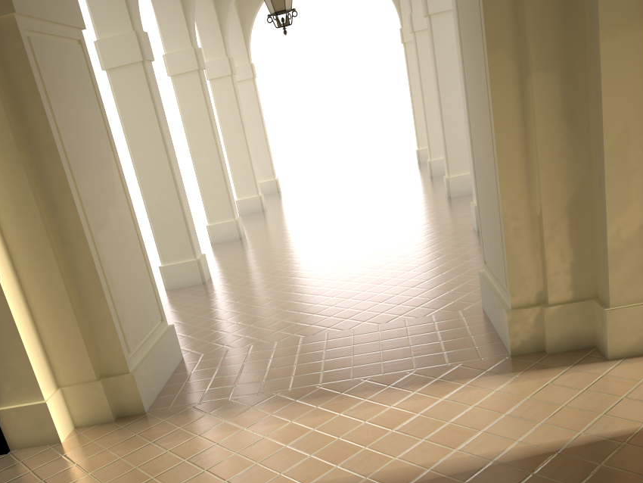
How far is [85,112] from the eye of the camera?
21.7ft

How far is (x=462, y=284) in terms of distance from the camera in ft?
27.5

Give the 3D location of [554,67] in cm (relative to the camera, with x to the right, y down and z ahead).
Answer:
(176, -128, 542)

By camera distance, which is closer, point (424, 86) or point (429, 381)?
point (429, 381)

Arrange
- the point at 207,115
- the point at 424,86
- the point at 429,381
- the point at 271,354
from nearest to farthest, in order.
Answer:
the point at 429,381
the point at 271,354
the point at 207,115
the point at 424,86

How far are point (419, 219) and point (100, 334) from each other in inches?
317

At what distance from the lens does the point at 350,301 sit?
860 centimetres

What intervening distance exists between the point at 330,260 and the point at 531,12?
20.6ft

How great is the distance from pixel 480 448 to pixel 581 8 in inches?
130

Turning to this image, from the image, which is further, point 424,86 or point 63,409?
point 424,86

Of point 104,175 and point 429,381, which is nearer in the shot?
point 429,381

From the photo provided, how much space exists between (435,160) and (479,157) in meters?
12.1

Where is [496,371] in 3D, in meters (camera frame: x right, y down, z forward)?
(1.52, 1.11, 5.68)

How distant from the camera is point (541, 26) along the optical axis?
5368mm

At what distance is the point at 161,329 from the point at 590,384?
4.49 meters

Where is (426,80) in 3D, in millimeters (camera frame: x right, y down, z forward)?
(2657, -4008, 18059)

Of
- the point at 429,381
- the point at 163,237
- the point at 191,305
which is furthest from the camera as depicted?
the point at 163,237

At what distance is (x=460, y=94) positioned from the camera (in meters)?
14.4

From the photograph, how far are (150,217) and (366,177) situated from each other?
36.8ft

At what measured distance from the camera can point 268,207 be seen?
1948 cm

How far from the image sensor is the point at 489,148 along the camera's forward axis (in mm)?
5938

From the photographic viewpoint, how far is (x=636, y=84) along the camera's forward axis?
513cm

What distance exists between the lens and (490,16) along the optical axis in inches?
215
